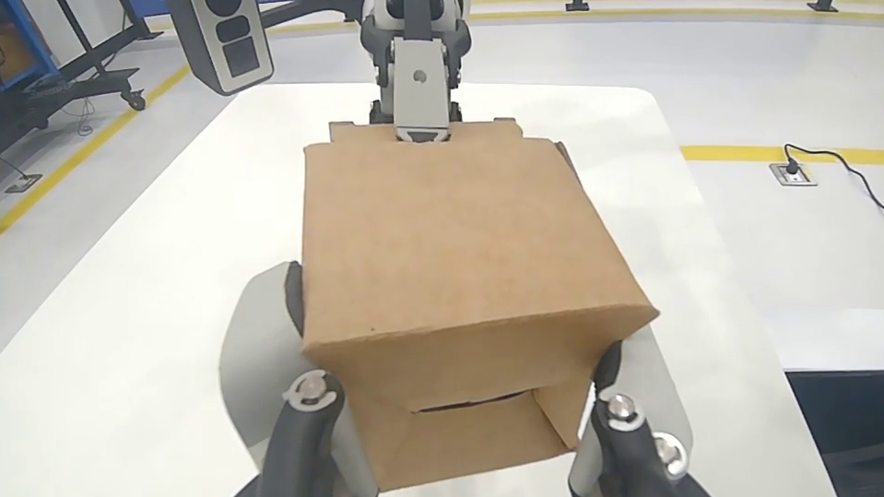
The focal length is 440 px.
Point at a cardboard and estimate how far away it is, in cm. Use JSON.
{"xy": [470, 290], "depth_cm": 11.1}
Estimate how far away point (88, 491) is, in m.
0.255
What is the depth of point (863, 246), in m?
1.221
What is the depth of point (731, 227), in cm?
131.6
